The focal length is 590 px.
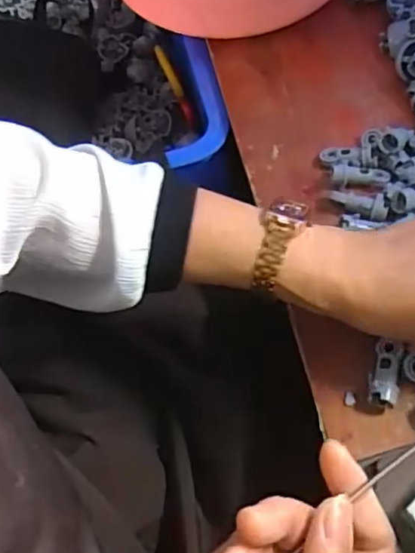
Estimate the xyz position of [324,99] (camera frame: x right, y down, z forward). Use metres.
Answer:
(0.100, -0.151, 0.482)

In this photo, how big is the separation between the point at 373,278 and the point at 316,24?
0.296m

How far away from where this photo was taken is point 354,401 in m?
0.381

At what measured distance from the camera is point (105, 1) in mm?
768

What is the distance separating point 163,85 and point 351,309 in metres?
0.452

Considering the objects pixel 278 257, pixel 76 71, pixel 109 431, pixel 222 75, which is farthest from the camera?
pixel 76 71

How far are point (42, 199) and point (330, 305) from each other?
6.83 inches

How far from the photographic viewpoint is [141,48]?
721 millimetres

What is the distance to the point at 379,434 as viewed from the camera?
1.239ft

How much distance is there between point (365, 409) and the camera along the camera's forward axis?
380 millimetres

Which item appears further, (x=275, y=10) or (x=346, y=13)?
(x=346, y=13)

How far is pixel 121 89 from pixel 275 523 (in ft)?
1.755

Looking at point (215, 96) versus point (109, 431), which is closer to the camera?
point (109, 431)

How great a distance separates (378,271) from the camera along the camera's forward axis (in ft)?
1.074

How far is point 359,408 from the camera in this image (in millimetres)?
381

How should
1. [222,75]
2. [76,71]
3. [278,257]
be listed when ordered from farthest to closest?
1. [76,71]
2. [222,75]
3. [278,257]

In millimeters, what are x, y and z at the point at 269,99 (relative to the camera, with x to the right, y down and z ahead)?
(53, -152, 486)

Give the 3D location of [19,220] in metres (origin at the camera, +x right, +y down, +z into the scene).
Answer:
(-0.106, -0.034, 0.342)

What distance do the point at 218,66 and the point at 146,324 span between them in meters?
0.232

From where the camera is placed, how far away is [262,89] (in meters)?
0.488

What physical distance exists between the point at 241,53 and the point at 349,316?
0.929 feet

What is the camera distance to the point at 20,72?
0.650 meters
